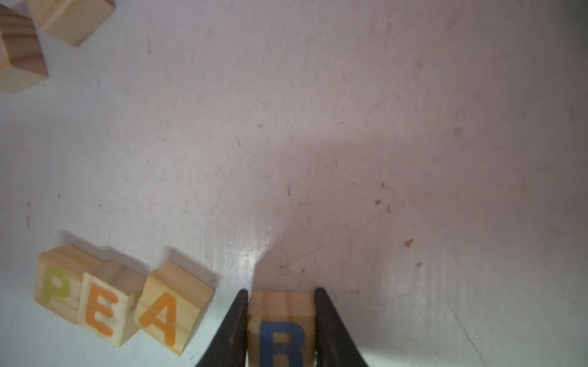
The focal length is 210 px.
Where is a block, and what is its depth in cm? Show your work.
Position in the image: (176, 296)
Endpoints: (142, 291), (196, 320)
Apparent span = √((196 - 142)² + (320 - 291)²) = 61 px
Actual span ≈ 3.2 cm
Distance = focal length · actual span / apparent span = 210 · 3.2 / 61 = 11.0 cm
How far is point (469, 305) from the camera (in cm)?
9.1
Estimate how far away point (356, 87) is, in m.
0.09
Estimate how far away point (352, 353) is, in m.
0.06
